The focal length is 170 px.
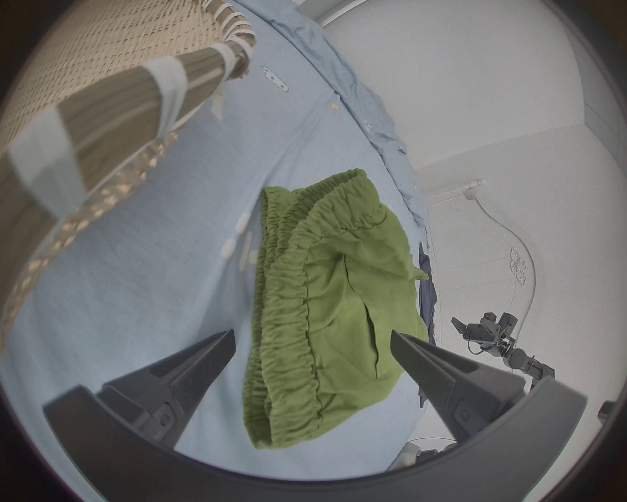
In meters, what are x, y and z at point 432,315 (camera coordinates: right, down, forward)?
(0.606, 0.326, 0.720)

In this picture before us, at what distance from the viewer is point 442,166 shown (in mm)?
1295

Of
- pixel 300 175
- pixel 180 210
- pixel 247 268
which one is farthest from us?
pixel 300 175

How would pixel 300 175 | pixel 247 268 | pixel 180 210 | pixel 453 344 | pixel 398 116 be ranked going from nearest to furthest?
pixel 180 210, pixel 247 268, pixel 300 175, pixel 453 344, pixel 398 116

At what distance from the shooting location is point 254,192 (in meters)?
0.118

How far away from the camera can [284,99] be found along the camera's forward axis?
175mm

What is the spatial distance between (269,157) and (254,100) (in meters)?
0.078

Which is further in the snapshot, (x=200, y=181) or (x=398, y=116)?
(x=398, y=116)

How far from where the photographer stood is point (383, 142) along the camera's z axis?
1.592 feet

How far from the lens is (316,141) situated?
8.22 inches

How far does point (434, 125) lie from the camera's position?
1.070m

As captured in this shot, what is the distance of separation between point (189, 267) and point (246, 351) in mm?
59

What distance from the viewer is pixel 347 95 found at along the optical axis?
37.3 centimetres

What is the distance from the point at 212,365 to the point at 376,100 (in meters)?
0.869

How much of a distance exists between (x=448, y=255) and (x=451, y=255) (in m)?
0.019

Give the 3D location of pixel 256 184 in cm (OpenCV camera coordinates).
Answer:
(-4.4, -5.1, 12.1)

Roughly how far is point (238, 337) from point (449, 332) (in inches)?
42.95

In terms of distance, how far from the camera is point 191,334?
0.069 m

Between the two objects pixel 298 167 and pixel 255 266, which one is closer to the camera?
pixel 255 266

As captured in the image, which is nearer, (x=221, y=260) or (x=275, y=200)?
(x=221, y=260)

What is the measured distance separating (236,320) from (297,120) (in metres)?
0.230

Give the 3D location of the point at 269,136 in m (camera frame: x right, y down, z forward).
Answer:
(-0.042, -0.111, 0.141)

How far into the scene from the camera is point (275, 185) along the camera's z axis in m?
0.135
